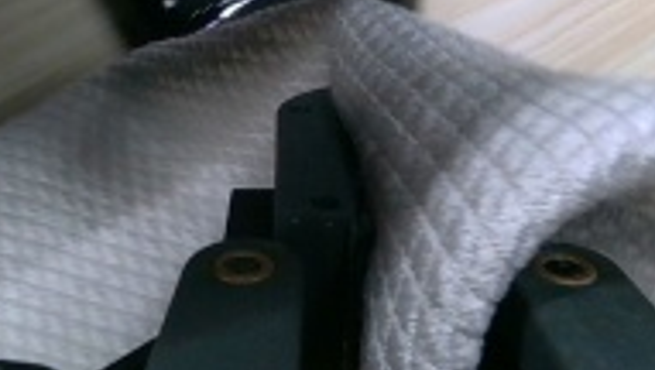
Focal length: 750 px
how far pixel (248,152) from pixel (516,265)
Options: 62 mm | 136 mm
62 mm
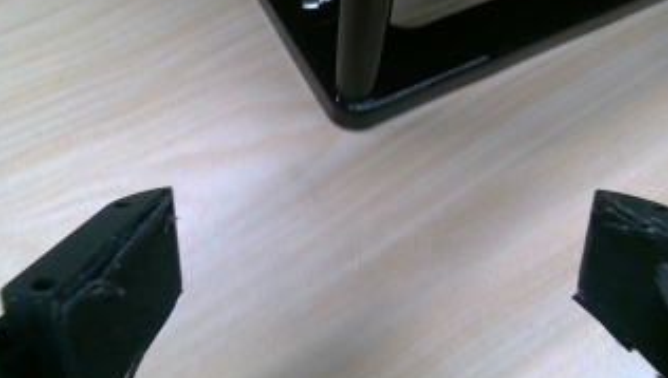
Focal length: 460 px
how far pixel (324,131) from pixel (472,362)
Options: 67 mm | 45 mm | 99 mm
99 mm
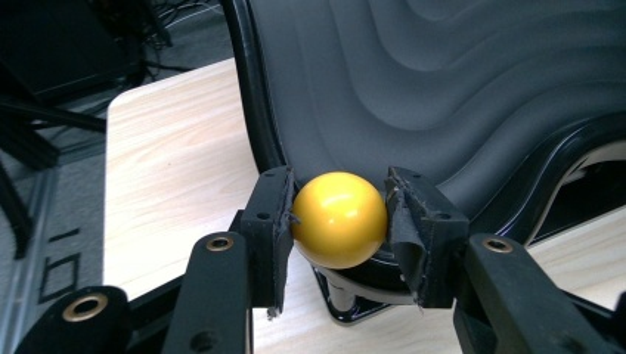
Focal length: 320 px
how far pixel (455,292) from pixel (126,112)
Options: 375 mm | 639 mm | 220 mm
375 mm
